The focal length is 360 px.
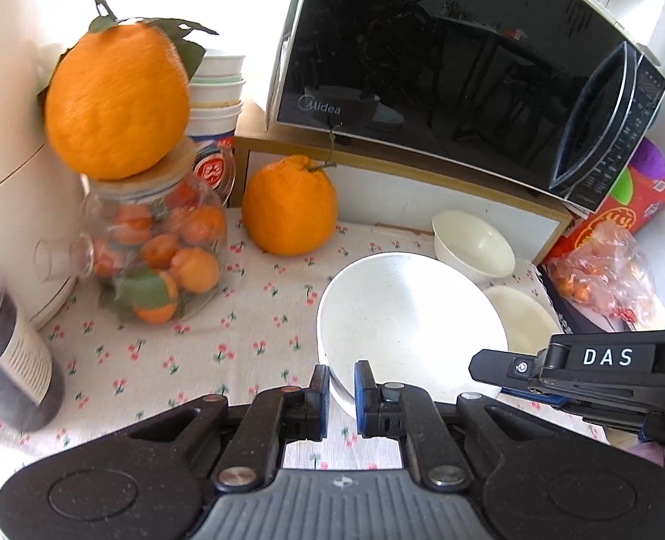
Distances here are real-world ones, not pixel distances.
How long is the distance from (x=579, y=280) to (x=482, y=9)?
542mm

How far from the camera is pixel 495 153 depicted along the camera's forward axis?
1.152ft

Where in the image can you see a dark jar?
(1, 343)

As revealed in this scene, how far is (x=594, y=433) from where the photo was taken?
0.926ft

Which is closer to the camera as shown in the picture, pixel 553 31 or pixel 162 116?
pixel 162 116

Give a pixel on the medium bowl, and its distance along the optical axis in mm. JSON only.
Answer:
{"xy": [526, 319], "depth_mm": 355}

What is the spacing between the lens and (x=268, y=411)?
0.084 m

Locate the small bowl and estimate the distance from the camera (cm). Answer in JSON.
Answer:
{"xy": [473, 245], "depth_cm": 43.6}

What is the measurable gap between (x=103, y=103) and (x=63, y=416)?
21.4cm

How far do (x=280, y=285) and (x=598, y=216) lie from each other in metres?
0.627

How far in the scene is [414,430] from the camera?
0.243ft

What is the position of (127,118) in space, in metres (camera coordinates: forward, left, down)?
(0.151, 0.107, -0.080)

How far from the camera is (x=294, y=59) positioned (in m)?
0.269

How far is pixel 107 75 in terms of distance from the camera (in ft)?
0.443

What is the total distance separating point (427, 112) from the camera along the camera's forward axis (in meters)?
0.316

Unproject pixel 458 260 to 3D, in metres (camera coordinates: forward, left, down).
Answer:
(0.366, -0.135, -0.011)

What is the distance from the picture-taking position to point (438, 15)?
24.7cm

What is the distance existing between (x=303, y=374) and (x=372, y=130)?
233 mm

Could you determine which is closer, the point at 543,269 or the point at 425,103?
the point at 425,103

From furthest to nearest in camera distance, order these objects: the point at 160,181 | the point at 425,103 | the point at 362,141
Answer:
the point at 362,141, the point at 425,103, the point at 160,181

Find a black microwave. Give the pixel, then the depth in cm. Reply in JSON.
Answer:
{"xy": [464, 76], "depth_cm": 29.1}
